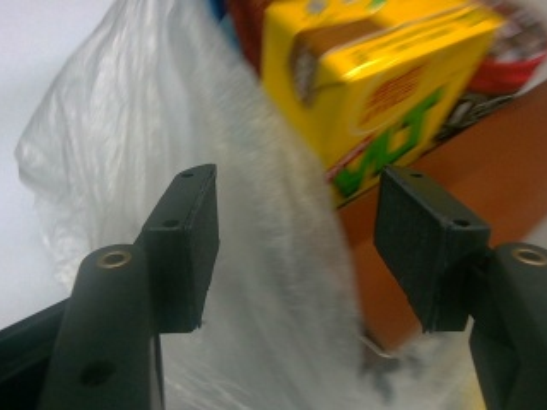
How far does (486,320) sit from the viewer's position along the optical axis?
72 mm

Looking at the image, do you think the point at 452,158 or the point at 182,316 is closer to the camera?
the point at 182,316

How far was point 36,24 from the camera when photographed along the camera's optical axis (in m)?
0.266

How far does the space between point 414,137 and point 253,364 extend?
0.110 metres

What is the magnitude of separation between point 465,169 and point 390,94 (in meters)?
0.061

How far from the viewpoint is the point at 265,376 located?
14.4cm

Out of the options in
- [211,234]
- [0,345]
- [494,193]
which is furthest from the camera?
[494,193]

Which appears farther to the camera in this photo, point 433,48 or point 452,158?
point 452,158

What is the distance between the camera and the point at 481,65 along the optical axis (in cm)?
16.0

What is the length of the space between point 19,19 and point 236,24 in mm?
210

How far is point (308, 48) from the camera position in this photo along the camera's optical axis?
101 mm

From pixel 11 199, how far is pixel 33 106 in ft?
0.223

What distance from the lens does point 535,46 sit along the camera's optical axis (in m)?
0.164

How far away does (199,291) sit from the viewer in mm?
84

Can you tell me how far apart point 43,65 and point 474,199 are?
26.8 cm

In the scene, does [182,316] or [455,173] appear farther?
[455,173]

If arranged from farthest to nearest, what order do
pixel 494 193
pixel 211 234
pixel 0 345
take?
pixel 494 193 → pixel 211 234 → pixel 0 345

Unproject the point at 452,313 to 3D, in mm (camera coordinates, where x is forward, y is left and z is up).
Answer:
(81, -39, -24)

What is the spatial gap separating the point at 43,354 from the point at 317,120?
3.59 inches

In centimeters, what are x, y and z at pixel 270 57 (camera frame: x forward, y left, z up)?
(11.9, 0.1, 4.8)

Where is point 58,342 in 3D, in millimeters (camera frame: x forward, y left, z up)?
(54, 32, -20)

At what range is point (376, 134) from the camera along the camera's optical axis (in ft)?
0.422

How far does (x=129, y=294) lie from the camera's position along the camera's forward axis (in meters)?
0.064
